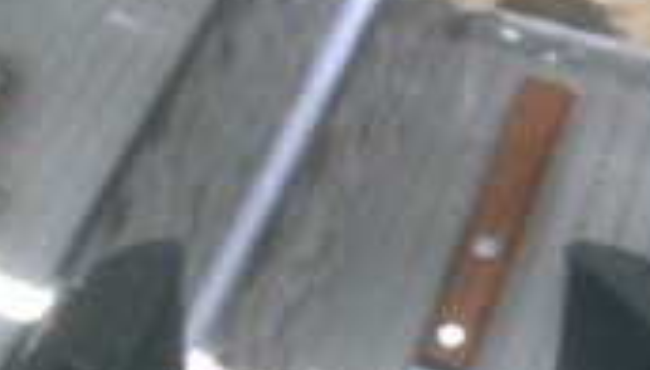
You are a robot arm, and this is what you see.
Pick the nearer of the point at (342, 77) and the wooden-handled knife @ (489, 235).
the point at (342, 77)
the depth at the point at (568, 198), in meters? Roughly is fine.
roughly 0.25 m
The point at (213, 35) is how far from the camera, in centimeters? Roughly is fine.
roughly 19 cm
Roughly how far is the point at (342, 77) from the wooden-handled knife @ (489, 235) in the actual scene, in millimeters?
roughly 78 mm
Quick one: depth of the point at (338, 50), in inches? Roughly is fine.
roughly 11 in
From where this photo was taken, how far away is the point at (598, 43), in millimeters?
roughly 274 mm
